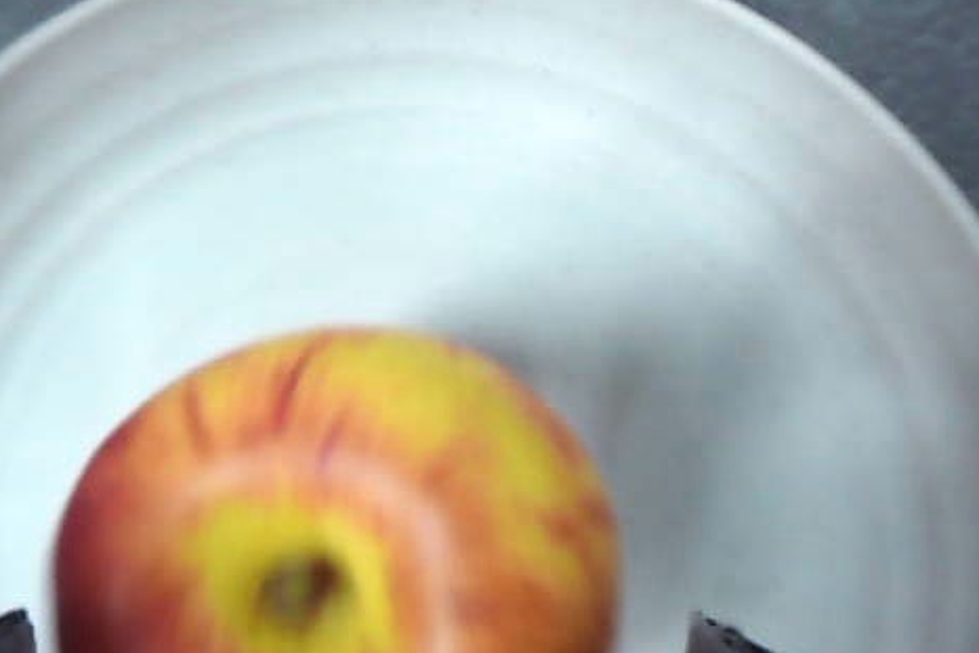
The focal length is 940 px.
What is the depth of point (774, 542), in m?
0.162
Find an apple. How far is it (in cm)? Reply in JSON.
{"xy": [335, 561], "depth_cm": 9.5}
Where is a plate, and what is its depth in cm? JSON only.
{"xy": [568, 164], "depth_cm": 16.6}
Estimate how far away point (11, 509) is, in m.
0.174
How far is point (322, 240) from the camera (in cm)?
17.1
